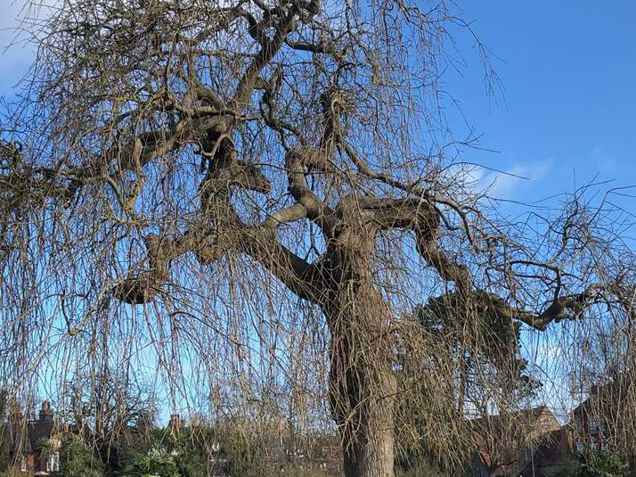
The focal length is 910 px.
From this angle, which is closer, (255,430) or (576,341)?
(255,430)

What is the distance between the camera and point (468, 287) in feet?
24.3

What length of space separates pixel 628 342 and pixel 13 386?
495 centimetres

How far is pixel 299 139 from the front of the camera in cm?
854

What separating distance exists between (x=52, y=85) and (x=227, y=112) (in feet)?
5.01

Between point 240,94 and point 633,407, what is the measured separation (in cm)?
435

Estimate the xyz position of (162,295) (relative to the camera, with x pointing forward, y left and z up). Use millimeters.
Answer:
(5455, 925, -343)

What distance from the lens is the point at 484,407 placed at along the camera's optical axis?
7257 millimetres

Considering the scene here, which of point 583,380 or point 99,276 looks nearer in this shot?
point 99,276

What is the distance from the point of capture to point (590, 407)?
737 centimetres

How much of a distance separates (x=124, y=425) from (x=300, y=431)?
3.63ft

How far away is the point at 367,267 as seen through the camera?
22.0ft

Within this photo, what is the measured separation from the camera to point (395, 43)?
27.4 ft

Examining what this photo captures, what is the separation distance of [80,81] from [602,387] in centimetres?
473

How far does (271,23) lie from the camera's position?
8957mm

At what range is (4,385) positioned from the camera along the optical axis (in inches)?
217

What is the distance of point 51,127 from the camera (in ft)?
22.5

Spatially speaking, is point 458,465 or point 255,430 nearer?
point 255,430

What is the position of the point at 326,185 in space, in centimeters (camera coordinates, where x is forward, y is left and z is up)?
(779, -7, 44)

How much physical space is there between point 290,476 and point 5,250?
298 cm

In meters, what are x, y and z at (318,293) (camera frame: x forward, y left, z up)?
(7.25, 0.00, -0.44)
